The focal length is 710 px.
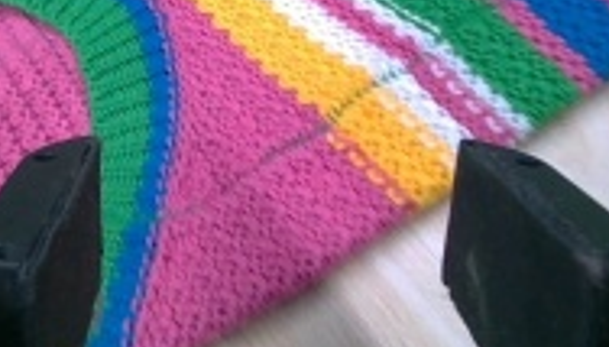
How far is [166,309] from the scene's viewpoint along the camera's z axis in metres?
0.14

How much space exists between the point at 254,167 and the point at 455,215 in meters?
0.06

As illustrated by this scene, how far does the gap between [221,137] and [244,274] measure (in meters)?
0.03

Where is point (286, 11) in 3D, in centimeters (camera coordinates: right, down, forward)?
(-0.5, -4.0, 17.3)

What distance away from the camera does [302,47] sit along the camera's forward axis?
6.61 inches

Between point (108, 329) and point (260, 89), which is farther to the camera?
point (260, 89)

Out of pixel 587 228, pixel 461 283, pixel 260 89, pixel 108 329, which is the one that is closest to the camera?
pixel 587 228

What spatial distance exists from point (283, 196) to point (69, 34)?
7.1cm

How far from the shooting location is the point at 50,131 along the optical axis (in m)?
0.17

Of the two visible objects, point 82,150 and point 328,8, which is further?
point 328,8

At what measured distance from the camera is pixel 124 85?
165 mm

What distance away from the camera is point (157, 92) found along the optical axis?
0.16 metres

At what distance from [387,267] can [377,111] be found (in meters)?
0.03

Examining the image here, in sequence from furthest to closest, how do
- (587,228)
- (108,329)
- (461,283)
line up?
(108,329) → (461,283) → (587,228)

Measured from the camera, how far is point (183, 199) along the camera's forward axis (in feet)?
0.50

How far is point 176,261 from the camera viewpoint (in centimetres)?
14.5

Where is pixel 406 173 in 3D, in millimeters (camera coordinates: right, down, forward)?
(21, 0, 154)

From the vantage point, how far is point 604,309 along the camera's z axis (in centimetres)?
7.3

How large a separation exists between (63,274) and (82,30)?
111mm

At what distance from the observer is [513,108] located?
161 millimetres

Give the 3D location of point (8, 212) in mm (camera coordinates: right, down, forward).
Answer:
(-33, 4, 75)
